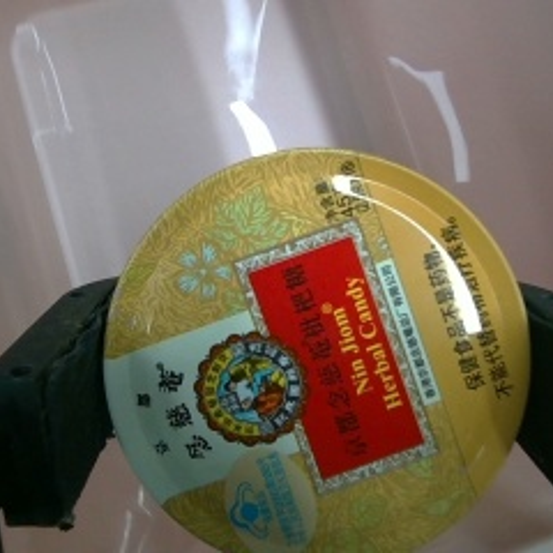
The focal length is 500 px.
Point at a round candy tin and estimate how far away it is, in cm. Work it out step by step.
Position in the image: (314, 358)
Edge pixels: (107, 350), (526, 350)
Size in the image = 526 - 107 = 419 px
Actual size ≈ 6.7 cm
Distance = focal length * actual size / size in the image = 500 * 6.7 / 419 = 8.0 cm
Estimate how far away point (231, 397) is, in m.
0.079
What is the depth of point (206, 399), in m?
0.079
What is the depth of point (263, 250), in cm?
7.8
